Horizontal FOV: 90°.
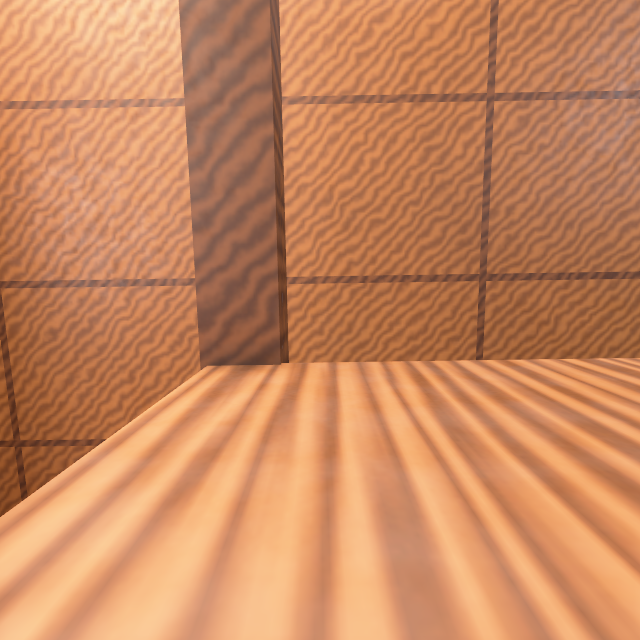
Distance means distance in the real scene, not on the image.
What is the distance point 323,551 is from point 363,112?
1.16m

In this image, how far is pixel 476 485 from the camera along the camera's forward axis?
19.0cm

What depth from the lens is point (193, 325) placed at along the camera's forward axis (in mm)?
1088

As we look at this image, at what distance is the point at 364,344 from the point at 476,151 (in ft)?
2.35

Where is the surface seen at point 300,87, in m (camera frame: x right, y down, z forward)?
(-0.061, -0.726, 1.001)

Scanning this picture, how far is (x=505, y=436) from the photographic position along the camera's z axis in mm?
249

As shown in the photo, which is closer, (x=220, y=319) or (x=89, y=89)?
(x=220, y=319)

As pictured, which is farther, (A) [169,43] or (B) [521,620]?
(A) [169,43]

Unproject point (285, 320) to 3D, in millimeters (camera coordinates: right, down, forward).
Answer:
(-60, 1, 554)

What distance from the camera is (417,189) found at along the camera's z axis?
103.6cm

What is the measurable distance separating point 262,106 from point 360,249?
65.8 cm

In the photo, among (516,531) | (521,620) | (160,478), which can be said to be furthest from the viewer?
(160,478)

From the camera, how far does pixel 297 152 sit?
1023 millimetres

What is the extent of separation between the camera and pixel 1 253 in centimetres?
106.1

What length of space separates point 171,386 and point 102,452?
3.141 feet

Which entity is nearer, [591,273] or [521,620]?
[521,620]

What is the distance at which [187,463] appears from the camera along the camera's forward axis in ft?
0.72

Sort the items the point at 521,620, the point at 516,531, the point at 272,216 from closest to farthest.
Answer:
the point at 521,620, the point at 516,531, the point at 272,216

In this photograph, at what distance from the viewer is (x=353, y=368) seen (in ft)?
1.48

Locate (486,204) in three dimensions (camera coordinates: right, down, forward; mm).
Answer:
(541, -375, 1041)

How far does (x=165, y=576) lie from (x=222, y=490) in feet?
0.18

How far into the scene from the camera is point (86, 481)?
200mm

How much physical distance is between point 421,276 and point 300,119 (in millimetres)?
633
